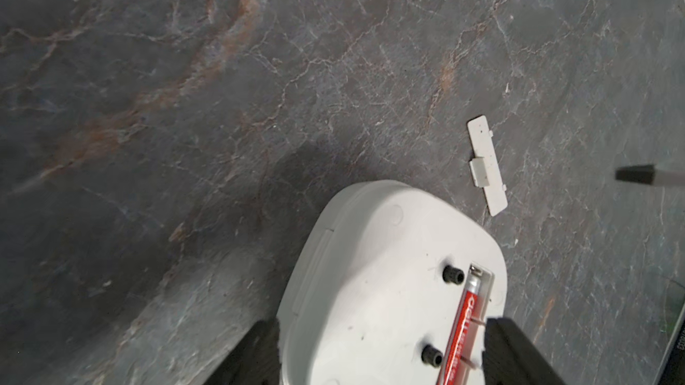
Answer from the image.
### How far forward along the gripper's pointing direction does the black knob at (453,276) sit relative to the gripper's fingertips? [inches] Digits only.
1.5

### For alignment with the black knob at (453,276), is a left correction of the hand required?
No.

